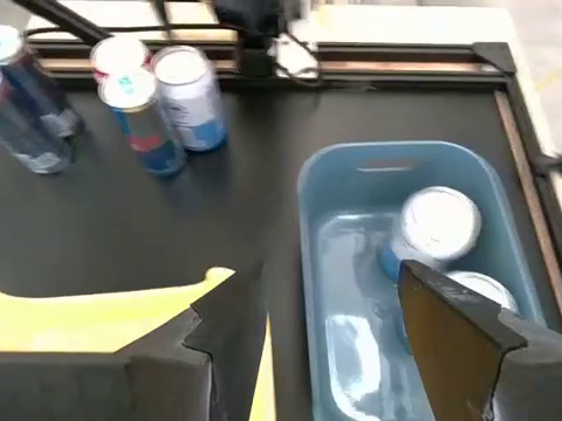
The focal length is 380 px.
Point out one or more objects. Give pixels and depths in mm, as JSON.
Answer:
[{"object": "bin", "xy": [384, 187], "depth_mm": 425}]

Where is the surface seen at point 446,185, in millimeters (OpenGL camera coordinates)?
(175, 27, -397)

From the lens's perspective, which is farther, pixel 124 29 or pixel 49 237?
pixel 124 29

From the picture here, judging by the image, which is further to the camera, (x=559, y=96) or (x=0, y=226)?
(x=559, y=96)

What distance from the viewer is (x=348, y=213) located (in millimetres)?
461

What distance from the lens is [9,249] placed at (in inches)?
17.73

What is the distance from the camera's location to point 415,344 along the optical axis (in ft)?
0.304

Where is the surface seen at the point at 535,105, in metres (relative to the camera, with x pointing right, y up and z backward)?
(0.357, 0.147, -0.519)

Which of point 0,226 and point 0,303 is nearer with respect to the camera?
point 0,303

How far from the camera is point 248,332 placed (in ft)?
0.268

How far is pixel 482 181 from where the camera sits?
1.174ft

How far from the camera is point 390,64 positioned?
56.6 centimetres

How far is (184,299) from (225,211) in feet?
0.450

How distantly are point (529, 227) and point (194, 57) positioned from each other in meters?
0.443

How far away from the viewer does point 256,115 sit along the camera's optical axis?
1.754 feet

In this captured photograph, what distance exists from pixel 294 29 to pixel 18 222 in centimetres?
45.9

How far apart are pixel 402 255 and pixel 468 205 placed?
0.256 ft

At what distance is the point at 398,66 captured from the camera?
0.564m
